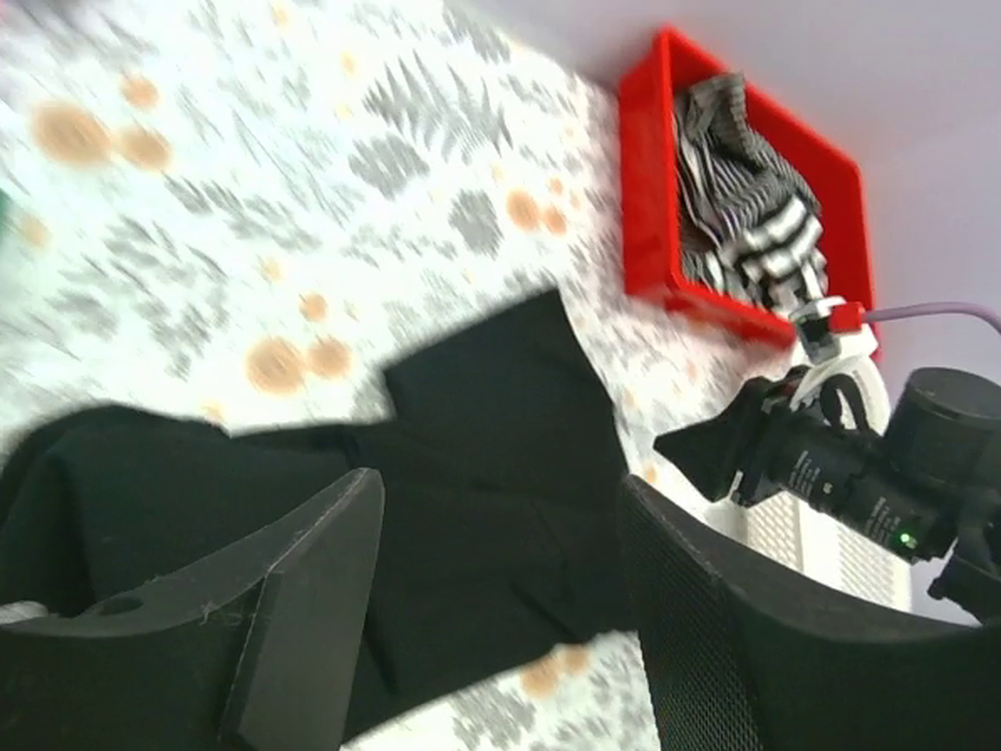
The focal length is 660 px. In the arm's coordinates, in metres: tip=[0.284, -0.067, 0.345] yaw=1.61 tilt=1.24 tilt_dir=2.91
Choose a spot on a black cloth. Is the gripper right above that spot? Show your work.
Black cloth: pixel (500, 460)
Spot straight below the gripper: (185, 544)
Error right in the picture ≈ 0.239 m
Error up in the picture ≈ 0.081 m
Picture right, in the arm's axes = (cos(yaw), sin(yaw)) = (cos(1.61), sin(1.61)) = (-0.039, 0.999)
Picture up, in the arm's axes = (-sin(yaw), cos(yaw)) = (-0.999, -0.039)
Move = error right × picture right + error up × picture up = 0.239 × (-0.039, 0.999) + 0.081 × (-0.999, -0.039) = (-0.090, 0.236) m
Target = tip + move = (0.284, -0.067) + (-0.090, 0.236) = (0.194, 0.169) m
Distance to move = √((-0.090)² + 0.236²) = 0.253 m
Lined up (within 0.02 m)? 0.253 ≥ 0.02, so no
